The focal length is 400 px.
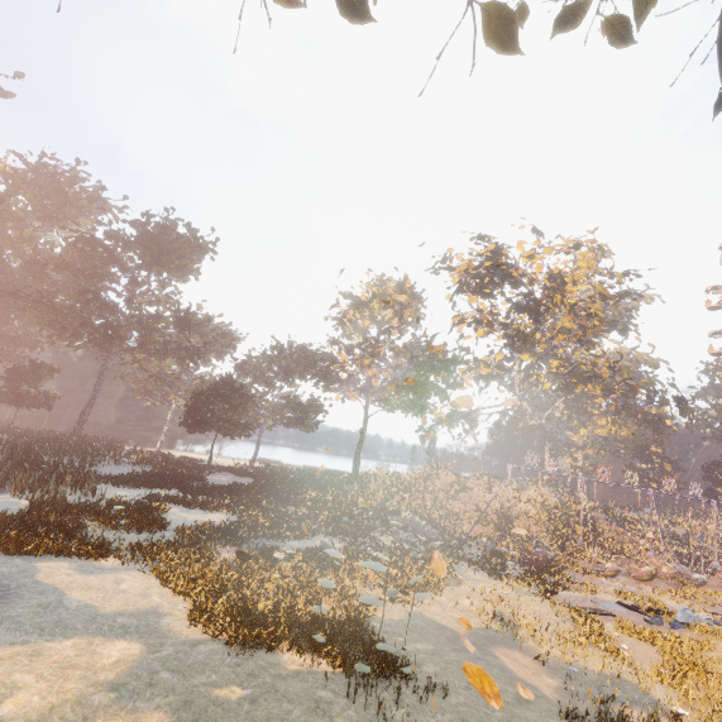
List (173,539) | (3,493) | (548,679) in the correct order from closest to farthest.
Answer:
(548,679), (173,539), (3,493)

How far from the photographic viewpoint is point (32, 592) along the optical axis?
979cm

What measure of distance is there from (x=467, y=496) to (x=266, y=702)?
1445 inches

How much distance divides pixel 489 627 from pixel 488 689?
12524 mm

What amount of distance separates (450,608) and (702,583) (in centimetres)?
2690

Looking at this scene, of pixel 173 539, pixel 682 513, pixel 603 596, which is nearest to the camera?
pixel 173 539

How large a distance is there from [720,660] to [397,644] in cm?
1327

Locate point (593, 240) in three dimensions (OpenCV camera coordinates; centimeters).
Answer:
(1872, -967, 3178)

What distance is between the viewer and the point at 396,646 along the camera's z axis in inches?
404

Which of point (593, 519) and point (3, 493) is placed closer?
point (3, 493)

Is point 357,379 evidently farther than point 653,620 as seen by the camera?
Yes

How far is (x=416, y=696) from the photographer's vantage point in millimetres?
8274

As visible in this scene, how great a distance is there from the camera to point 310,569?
13912mm

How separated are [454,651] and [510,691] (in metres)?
1.66

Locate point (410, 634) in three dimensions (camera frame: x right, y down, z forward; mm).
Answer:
(1361, 7408, 11207)

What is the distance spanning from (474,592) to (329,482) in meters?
26.8

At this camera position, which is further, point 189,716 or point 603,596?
point 603,596

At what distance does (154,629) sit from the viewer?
9.07 meters

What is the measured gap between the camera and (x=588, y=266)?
52180 mm

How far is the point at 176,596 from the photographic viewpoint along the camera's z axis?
10921 millimetres

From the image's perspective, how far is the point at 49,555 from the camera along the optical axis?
1227cm

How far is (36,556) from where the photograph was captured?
11923 millimetres

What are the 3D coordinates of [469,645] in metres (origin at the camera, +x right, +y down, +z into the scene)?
(1.52, 3.94, 5.71)
